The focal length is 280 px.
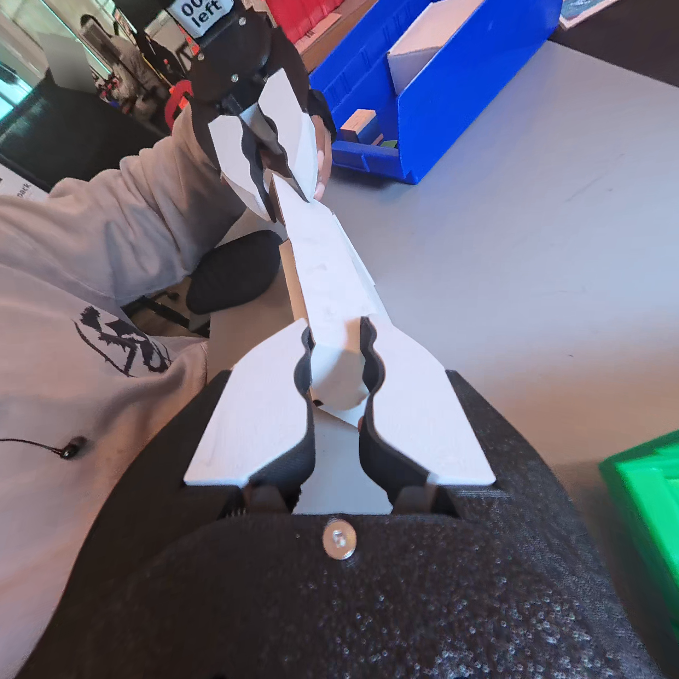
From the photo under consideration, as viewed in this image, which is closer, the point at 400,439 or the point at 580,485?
the point at 400,439

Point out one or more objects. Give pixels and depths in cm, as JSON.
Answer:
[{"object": "blue bin", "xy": [441, 121], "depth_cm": 31.3}, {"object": "box", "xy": [323, 264], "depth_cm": 16.7}]

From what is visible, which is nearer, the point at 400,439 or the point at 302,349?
the point at 400,439

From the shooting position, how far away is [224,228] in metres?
0.447

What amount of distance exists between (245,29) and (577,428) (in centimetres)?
35.9

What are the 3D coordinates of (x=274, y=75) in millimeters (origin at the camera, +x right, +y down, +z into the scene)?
(-46, -188, 203)

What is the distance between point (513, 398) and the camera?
0.206 metres

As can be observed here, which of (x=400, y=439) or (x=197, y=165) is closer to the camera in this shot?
(x=400, y=439)

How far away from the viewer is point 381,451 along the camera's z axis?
70 millimetres

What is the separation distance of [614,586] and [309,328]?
0.208 meters

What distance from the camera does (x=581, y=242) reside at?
231mm

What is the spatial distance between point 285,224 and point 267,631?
0.577 feet

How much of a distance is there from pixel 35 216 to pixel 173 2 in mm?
296

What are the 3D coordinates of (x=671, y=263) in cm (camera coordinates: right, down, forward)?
(23.0, -5.2, 19.7)

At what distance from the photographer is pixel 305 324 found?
118 millimetres

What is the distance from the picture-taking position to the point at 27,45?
358.6 centimetres

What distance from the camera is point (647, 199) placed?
222mm

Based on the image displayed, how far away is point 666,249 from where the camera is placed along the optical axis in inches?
7.95
